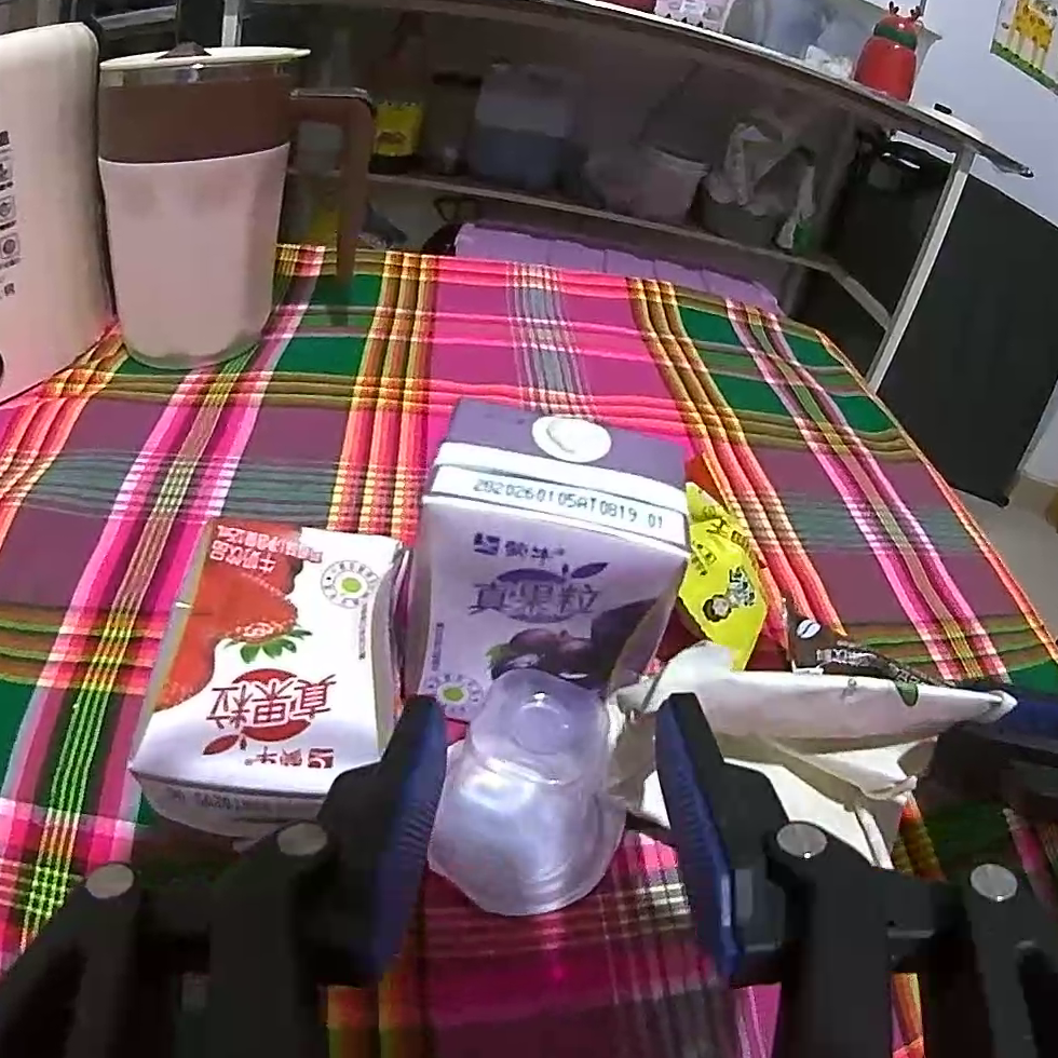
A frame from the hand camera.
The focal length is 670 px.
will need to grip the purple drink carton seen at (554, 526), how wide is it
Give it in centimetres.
5.0 centimetres.

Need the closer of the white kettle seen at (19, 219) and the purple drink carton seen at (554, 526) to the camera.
The purple drink carton.

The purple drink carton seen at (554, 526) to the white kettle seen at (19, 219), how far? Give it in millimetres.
253 millimetres.

